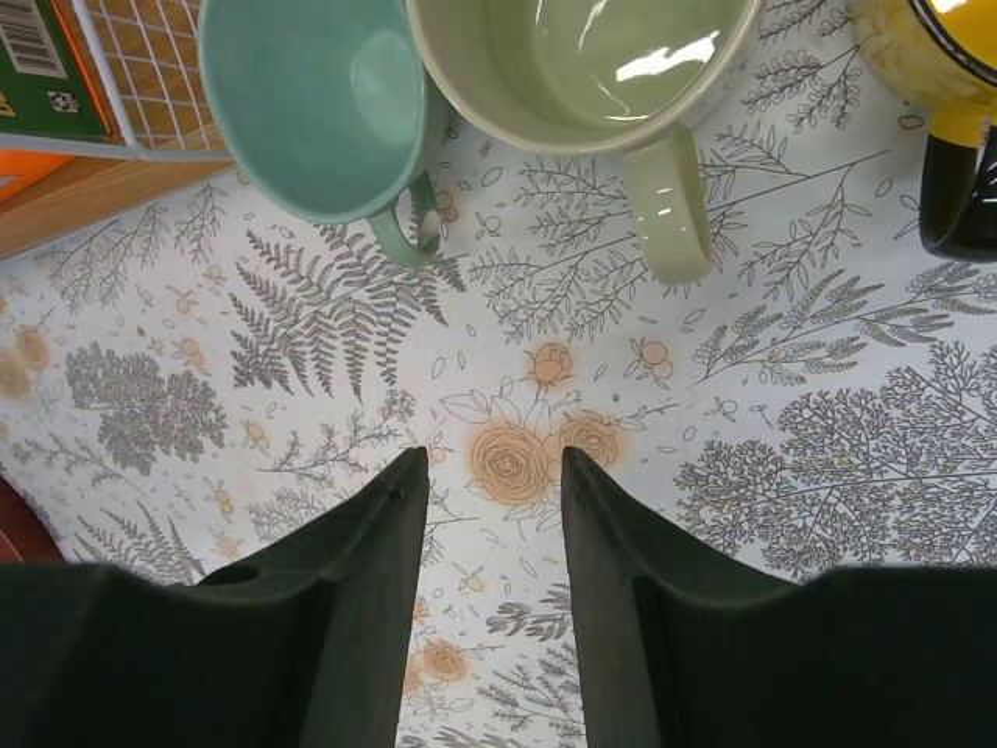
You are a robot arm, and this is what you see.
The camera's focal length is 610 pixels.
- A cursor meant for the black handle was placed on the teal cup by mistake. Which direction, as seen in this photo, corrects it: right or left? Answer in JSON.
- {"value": "right"}
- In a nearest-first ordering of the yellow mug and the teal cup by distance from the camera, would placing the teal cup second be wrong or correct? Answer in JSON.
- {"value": "correct"}
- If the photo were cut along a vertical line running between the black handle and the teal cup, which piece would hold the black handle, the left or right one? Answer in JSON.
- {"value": "right"}
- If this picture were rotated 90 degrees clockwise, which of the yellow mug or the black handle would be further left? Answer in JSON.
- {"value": "the black handle"}
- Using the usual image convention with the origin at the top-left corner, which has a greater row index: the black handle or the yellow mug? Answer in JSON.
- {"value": "the black handle"}
